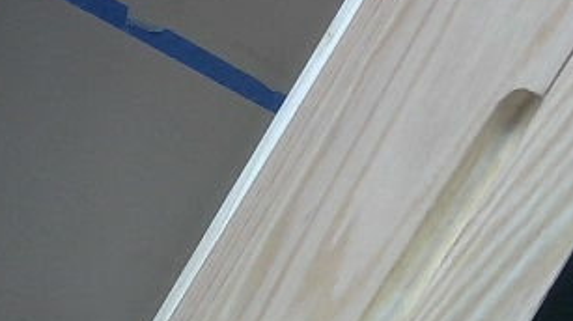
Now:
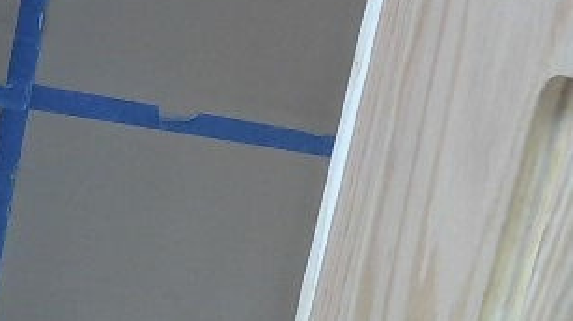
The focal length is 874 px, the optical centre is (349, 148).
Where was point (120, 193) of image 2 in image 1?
[64, 79]
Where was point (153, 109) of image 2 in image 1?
[123, 9]
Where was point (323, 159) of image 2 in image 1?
[268, 113]
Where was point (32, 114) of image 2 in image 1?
out of view
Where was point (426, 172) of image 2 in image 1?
[367, 148]
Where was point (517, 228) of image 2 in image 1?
[441, 217]
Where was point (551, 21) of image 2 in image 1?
[531, 39]
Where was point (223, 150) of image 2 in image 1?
[176, 72]
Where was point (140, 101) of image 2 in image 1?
out of view
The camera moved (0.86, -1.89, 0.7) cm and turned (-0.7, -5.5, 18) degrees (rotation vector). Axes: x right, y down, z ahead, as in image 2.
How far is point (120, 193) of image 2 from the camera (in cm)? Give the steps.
In image 1: (64, 79)
Lens distortion: small
Corrected for the turn = (64, 79) rotated by (0.7, 5.5, -18) degrees = (144, 147)
Shift in y = 147 − 193 = -46 px
Pixels from centre = 147 − 148 = -1 px
Depth = (focal length × move down − pixels from centre × move ahead) / shift = (874 × (-1.89) − (-1) × 0.7) / (-46) = (-1651.86 − (-0.7)) / (-46) = -1651.16 / (-46) = 35.9 cm
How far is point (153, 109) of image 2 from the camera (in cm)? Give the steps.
In image 1: (123, 9)
Lens distortion: small
Corrected for the turn = (123, 9) rotated by (0.7, 5.5, -18) degrees = (176, 64)
Shift in y = 64 − 109 = -45 px
Pixels from centre = 64 − 148 = -84 px
Depth = (focal length × move down − pixels from centre × move ahead) / shift = (874 × (-1.89) − (-84) × 0.7) / (-45) = (-1651.86 − (-58.8)) / (-45) = -1593.06 / (-45) = 35.4 cm
